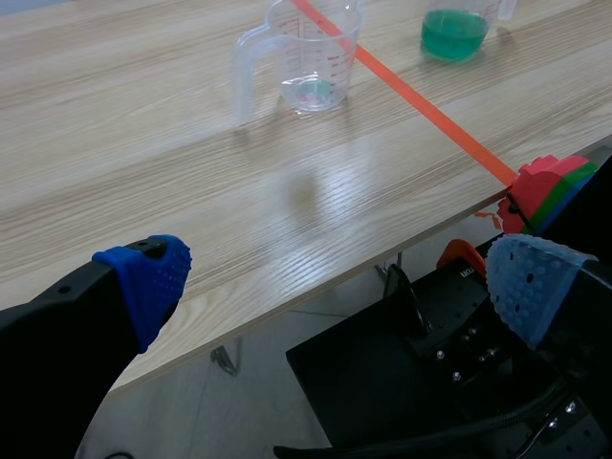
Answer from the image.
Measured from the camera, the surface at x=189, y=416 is 0.874 m away.
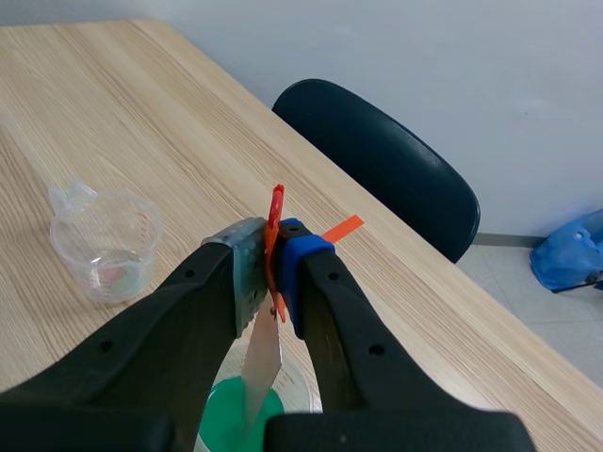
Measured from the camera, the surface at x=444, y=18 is 0.891 m away.
